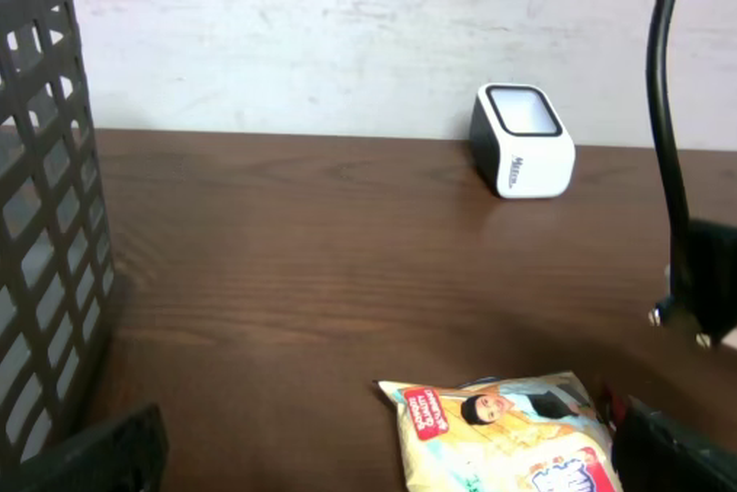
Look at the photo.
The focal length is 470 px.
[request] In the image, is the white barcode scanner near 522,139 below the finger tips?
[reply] No.
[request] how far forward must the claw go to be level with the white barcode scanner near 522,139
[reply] 41.5 cm.
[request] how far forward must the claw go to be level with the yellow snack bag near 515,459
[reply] 10.8 cm.
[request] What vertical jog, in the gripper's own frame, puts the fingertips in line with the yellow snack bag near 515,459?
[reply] Down: 13.1 cm.
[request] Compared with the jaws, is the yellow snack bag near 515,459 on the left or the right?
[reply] Right.
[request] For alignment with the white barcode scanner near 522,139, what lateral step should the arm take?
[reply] Right: 13.7 cm.
